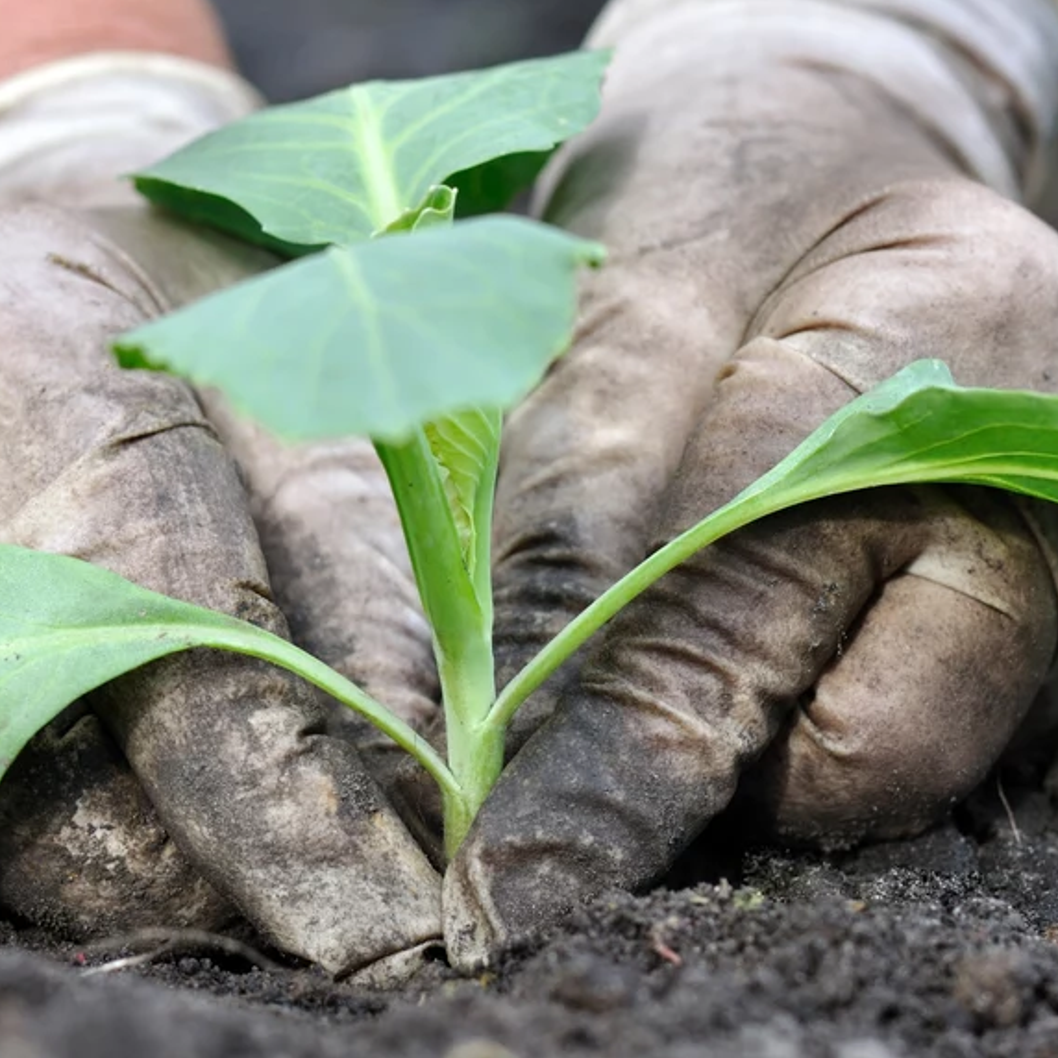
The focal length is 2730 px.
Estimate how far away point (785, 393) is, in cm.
47.4
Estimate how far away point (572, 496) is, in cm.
49.2
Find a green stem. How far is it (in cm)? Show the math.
Location: (448, 629)
Edges: (413, 433), (452, 853)
Apparent size = √((452 - 413)² + (853 - 433)²) = 422 px
Real size ≈ 6.9 cm
Distance from the camera = focal length × real size / apparent size = 2730 × 6.9 / 422 = 44.6 cm
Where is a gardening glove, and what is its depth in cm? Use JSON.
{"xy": [110, 487], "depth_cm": 46.8}
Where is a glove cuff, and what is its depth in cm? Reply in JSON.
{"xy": [23, 156], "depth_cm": 59.5}
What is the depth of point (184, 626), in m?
0.440
